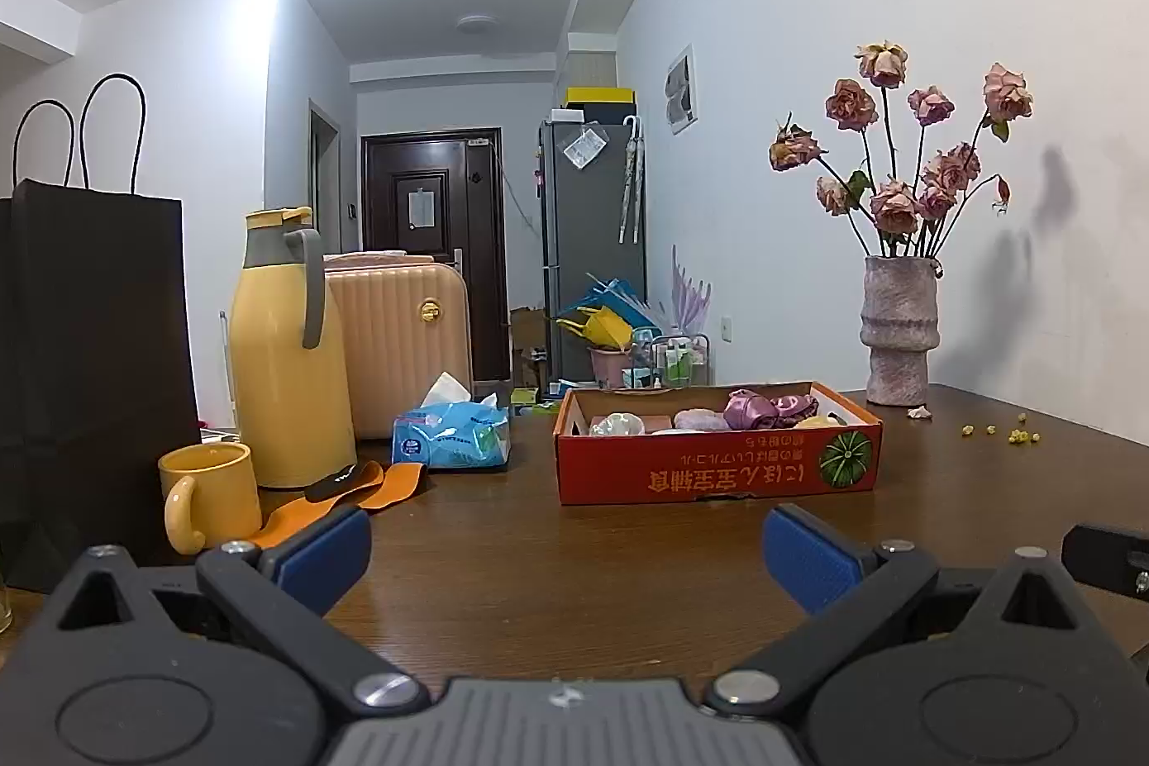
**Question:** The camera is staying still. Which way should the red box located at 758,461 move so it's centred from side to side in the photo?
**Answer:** Left

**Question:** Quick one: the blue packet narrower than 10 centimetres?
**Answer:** Yes

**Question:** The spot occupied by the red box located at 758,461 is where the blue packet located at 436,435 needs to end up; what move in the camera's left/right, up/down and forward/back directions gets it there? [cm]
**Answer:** 32.8 centimetres right, 1.1 centimetres down, 12.4 centimetres back

